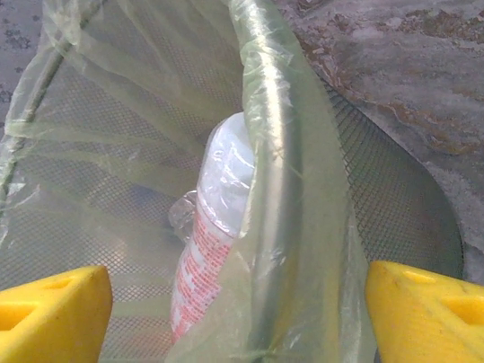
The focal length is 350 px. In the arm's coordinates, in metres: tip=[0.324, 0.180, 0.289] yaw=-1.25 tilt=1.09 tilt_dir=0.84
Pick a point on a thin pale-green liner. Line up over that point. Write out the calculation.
Thin pale-green liner: at (117, 66)
Where the gripper would land: (476, 295)
Error right in the image ≈ -0.125 m
Error up in the image ≈ 0.148 m
Image right, in the arm's axes = (cos(yaw), sin(yaw)) = (cos(-1.25), sin(-1.25)) = (0.315, -0.949)
Image up, in the arm's axes = (-sin(yaw), cos(yaw)) = (0.949, 0.315)
Move = error right × image right + error up × image up = -0.125 × (0.315, -0.949) + 0.148 × (0.949, 0.315) = (0.101, 0.165) m
Goal = tip + move = (0.324, 0.180) + (0.101, 0.165) = (0.425, 0.345) m
Distance to move = √(0.101² + 0.165²) = 0.193 m
Already lined up (within 0.02 m)? 0.193 ≥ 0.02, so no
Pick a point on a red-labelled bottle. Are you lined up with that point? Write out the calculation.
Red-labelled bottle: at (211, 246)
Where the gripper would land: (476, 295)
Error right in the image ≈ -0.035 m
Error up in the image ≈ 0.016 m
Image right, in the arm's axes = (cos(yaw), sin(yaw)) = (cos(-1.25), sin(-1.25)) = (0.315, -0.949)
Image up, in the arm's axes = (-sin(yaw), cos(yaw)) = (0.949, 0.315)
Move = error right × image right + error up × image up = -0.035 × (0.315, -0.949) + 0.016 × (0.949, 0.315) = (0.004, 0.038) m
Goal = tip + move = (0.324, 0.180) + (0.004, 0.038) = (0.328, 0.218) m
Distance to move = √(0.004² + 0.038²) = 0.038 m
Lined up (within 0.02 m)? 0.038 ≥ 0.02, so no
